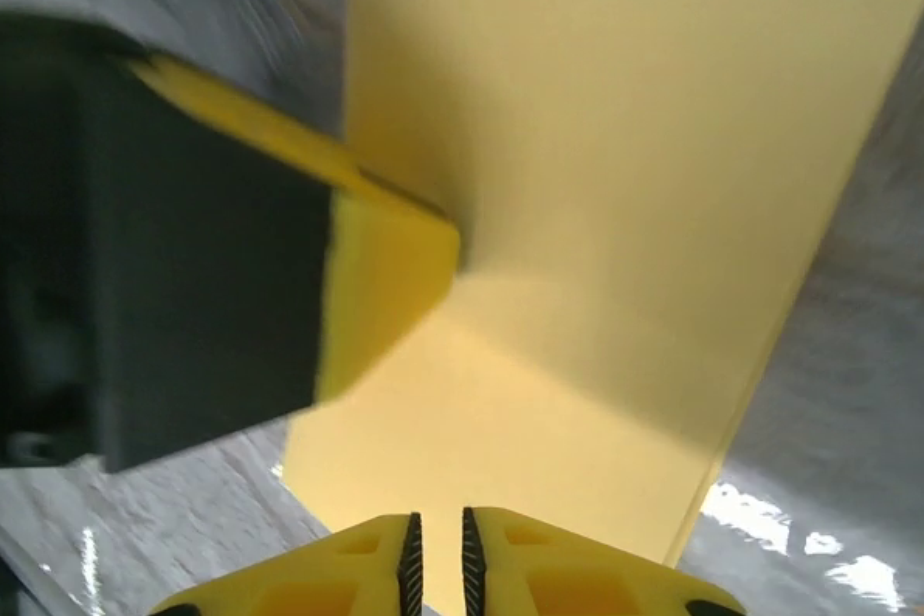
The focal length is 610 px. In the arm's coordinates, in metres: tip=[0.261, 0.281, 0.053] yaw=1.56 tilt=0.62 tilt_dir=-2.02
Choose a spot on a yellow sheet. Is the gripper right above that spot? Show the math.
Yellow sheet: at (636, 115)
Where the gripper would land: (545, 448)
Offset right in the image ~ 0.016 m
Offset up in the image ~ 0.064 m
Image right, in the arm's axes = (cos(yaw), sin(yaw)) = (cos(1.56), sin(1.56)) = (0.011, 1.000)
Image up, in the arm's axes = (-sin(yaw), cos(yaw)) = (-1.000, 0.011)
Move = offset right * image right + offset up * image up = 0.016 * (0.011, 1.000) + 0.064 * (-1.000, 0.011) = (-0.064, 0.017) m
Goal = tip + move = (0.261, 0.281) + (-0.064, 0.017) = (0.197, 0.298) m
Distance to move = sqrt((-0.064)**2 + 0.017**2) = 0.066 m
Lined up (within 0.02 m)? 0.066 >= 0.02, so no
